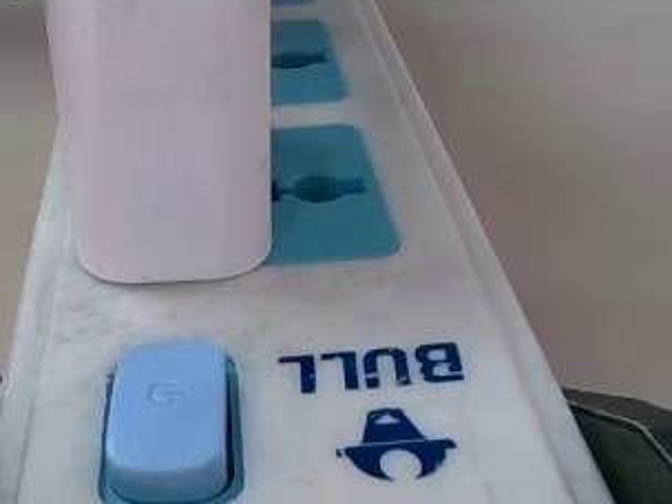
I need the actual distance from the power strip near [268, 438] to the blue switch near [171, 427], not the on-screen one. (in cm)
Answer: 1.0 cm
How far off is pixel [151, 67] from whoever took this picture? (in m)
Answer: 0.082 m
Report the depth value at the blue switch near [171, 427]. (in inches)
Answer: 2.9 in
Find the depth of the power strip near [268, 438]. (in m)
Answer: 0.078 m
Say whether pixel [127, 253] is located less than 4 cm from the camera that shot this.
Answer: no
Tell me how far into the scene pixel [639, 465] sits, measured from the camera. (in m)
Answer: 0.076 m
